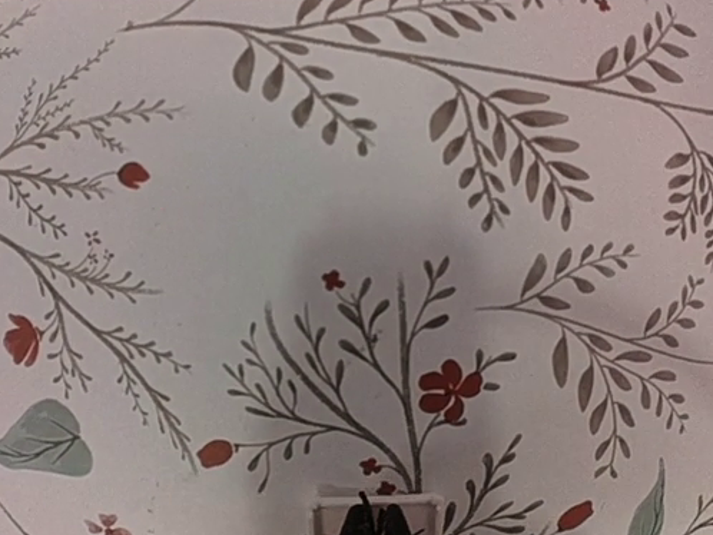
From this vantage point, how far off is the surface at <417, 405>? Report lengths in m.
0.097
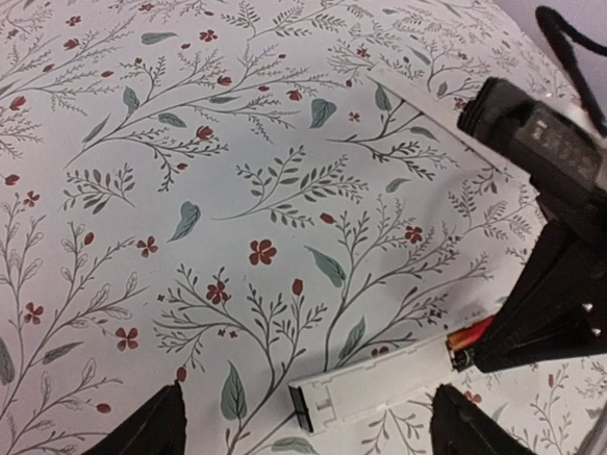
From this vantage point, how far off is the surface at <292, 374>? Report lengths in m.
0.185
